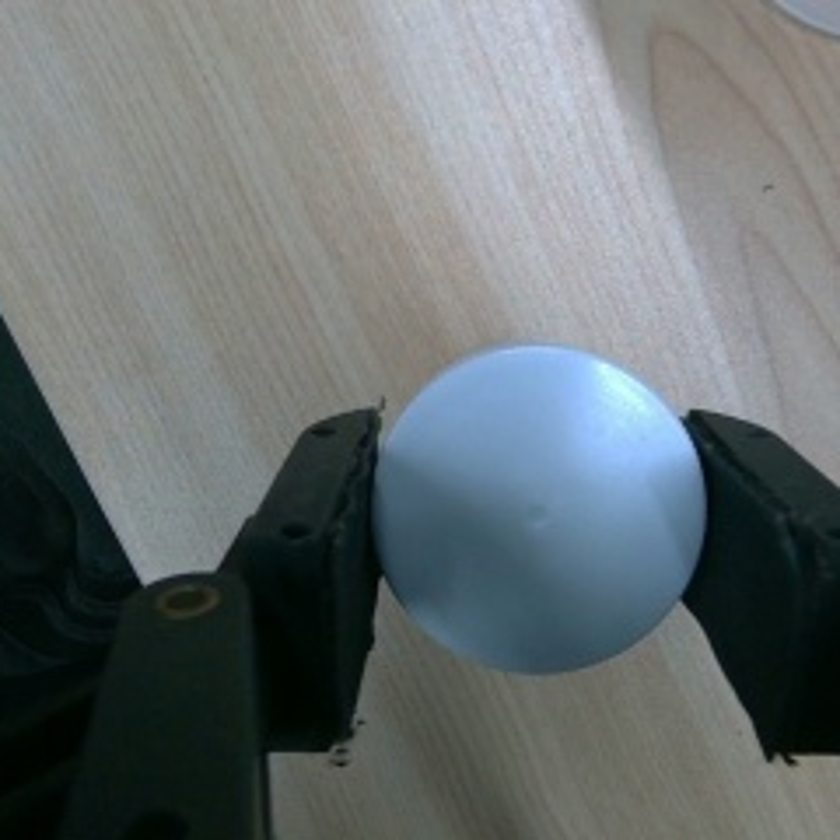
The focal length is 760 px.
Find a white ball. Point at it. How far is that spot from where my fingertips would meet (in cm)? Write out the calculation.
Where the fingertips would meet: pixel (524, 463), depth ≈ 11.2 cm
White ball: pixel (540, 498), depth ≈ 8.3 cm
Ahead = object depth − fingertip depth = 8.3 − 11.2 = -2.9 cm
Right of the fingertips ≈ 0.0 cm
Down from the fingertips ≈ 0.2 cm
Total distance = √(ahead² + right² + down²) = √((-2.9)² + 0.0² + 0.2²) = 2.9 cm
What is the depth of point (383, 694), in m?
0.150
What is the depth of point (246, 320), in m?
0.143
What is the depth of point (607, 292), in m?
0.140
